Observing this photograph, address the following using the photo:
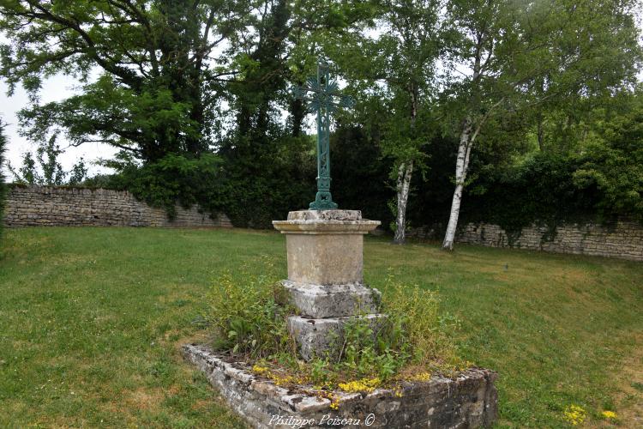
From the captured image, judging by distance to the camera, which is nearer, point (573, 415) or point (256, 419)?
point (256, 419)

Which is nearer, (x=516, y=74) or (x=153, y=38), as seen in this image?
(x=516, y=74)

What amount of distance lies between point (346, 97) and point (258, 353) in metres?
3.04

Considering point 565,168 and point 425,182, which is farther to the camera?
point 425,182

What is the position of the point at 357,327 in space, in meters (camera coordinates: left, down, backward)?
(-0.36, 1.12, -4.34)

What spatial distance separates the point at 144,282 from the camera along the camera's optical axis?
7492mm

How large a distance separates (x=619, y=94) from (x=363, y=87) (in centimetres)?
803

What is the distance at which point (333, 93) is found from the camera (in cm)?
520

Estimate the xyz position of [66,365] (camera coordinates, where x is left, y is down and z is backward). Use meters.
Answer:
(2.59, 1.53, -4.44)

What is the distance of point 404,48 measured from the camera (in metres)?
14.2

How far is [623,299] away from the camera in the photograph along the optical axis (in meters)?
11.4

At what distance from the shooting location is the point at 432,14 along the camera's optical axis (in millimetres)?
14164

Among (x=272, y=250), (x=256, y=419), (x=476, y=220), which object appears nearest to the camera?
(x=256, y=419)

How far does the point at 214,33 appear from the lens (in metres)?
19.2

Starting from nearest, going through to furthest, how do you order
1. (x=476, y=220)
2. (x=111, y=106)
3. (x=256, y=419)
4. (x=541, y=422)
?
(x=256, y=419), (x=541, y=422), (x=111, y=106), (x=476, y=220)

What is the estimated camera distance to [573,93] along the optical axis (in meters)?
13.9

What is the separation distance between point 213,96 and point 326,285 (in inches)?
667

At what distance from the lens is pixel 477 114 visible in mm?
14391

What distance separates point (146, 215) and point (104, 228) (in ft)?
9.77

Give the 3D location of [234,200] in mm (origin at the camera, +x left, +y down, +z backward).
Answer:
(3928, -639, -19781)

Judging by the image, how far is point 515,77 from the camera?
45.0ft

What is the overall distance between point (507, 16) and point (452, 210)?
6.30 m

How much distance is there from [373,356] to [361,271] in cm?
102
